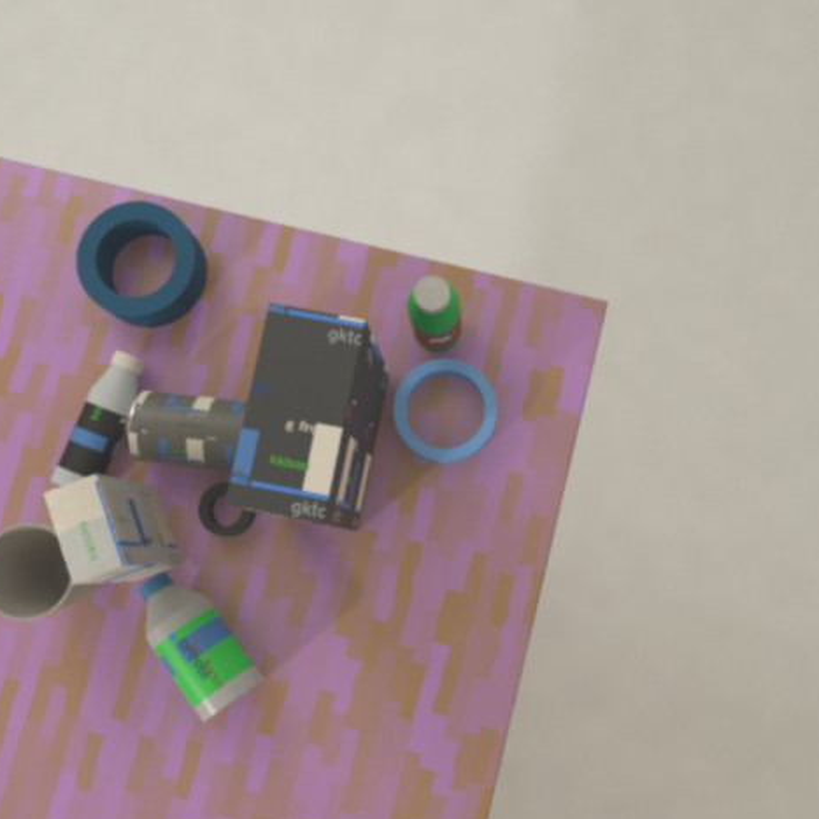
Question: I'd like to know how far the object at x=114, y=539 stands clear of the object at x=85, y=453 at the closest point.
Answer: approx. 1.2 centimeters

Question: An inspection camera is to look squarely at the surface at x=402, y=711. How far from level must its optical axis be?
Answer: approx. 90°

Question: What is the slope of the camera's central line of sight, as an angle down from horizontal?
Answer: approx. 81°

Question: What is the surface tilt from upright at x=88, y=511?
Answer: approx. 90°

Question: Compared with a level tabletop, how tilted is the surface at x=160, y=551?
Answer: approx. 90°

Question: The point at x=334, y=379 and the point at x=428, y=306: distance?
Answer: approx. 13.7 centimeters

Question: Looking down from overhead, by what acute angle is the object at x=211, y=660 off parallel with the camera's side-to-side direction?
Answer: approx. 54°

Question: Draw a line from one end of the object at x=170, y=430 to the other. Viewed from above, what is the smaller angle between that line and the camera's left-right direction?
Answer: approx. 7°

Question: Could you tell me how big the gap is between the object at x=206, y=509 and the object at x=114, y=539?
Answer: approx. 3.3 centimeters

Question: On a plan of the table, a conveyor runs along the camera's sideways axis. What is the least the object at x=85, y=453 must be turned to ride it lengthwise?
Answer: approx. 68°

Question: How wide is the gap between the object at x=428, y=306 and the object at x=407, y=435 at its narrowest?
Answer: approx. 1.1 centimeters

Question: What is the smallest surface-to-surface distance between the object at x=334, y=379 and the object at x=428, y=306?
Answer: approx. 4.0 centimeters

